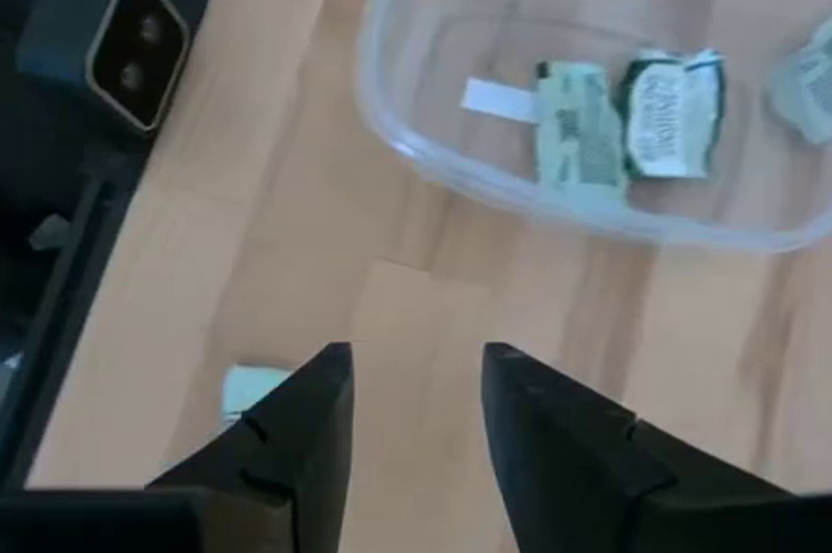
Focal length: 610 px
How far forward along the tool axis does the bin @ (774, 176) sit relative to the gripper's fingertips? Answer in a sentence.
To be level with the bin @ (774, 176), the gripper must still advance 10.5 cm.
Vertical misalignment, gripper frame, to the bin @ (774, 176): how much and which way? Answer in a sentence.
In the gripper frame, the vertical correction needed to align with the bin @ (774, 176) is 1.2 cm up.
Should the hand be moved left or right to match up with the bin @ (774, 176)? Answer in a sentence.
To center on the bin @ (774, 176), the arm must translate right.
